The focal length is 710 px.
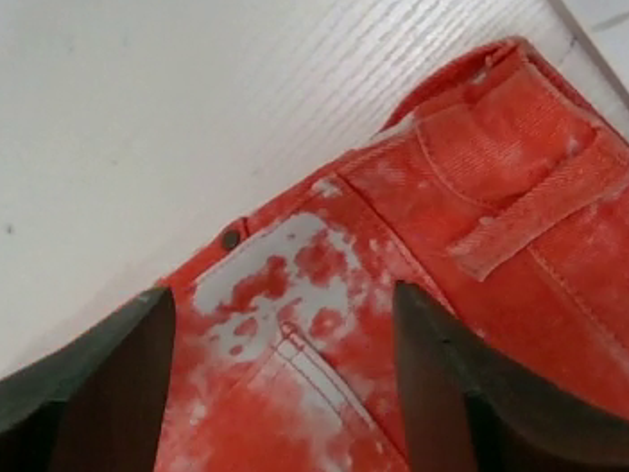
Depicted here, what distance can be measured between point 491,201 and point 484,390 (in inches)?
4.82

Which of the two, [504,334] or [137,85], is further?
[137,85]

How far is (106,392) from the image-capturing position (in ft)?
0.32

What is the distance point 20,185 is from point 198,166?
8.3 cm

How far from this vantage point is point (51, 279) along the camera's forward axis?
0.29 metres

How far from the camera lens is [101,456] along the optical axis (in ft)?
0.32

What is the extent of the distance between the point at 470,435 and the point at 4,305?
27.2 cm

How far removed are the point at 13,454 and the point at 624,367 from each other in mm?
176

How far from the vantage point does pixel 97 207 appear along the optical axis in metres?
0.28

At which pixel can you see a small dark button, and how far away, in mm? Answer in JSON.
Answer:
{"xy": [230, 239], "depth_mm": 236}

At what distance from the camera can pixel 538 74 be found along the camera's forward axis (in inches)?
7.83

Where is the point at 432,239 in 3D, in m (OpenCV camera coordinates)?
(0.035, 0.001, 0.212)

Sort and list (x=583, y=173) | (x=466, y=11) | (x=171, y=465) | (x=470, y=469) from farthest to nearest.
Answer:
(x=171, y=465) > (x=466, y=11) > (x=583, y=173) > (x=470, y=469)

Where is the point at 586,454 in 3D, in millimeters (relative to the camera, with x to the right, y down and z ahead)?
(24, 19, 63)

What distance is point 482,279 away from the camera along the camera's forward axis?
21.0cm

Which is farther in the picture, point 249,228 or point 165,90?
point 165,90

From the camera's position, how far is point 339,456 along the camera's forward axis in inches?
9.33

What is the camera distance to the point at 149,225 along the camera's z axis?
0.904 ft
